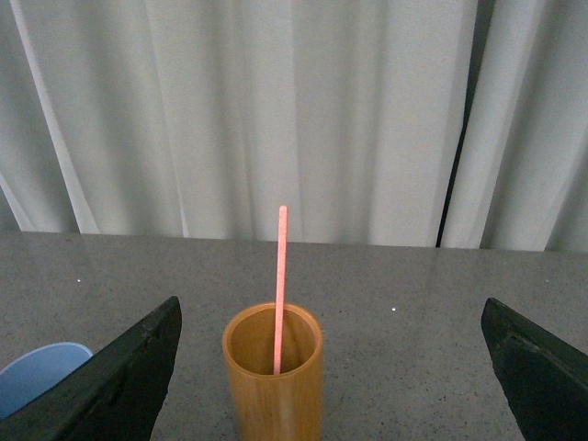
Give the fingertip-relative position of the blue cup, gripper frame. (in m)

0.225m to the left, 0.191m down and 0.130m forward from the fingertips.

